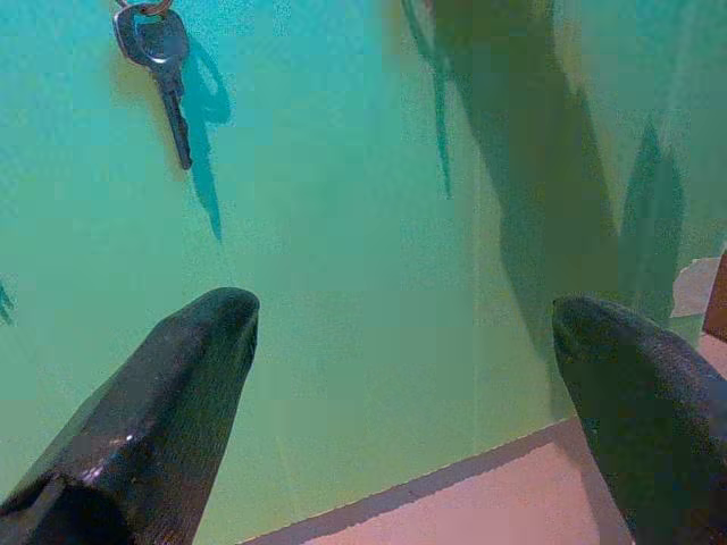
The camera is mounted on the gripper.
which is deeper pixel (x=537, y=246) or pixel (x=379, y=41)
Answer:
pixel (x=537, y=246)
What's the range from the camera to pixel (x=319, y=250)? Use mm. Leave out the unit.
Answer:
215
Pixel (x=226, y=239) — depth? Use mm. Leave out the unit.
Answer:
199
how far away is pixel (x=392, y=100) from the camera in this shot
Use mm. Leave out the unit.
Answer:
199
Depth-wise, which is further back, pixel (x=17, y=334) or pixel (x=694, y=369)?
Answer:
pixel (x=17, y=334)
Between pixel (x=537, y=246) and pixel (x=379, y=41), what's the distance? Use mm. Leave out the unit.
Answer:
141
